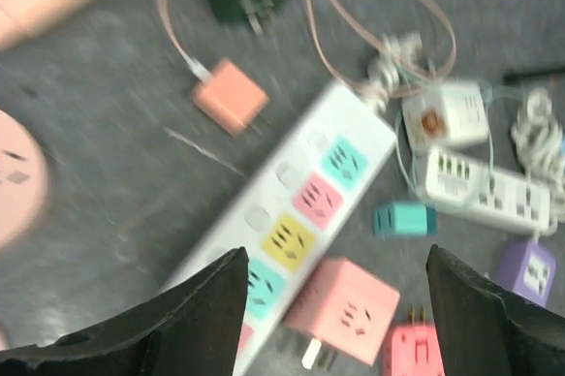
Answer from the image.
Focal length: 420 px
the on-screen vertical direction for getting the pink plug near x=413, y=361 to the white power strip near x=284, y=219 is up
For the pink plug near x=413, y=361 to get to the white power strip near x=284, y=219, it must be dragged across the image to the left.
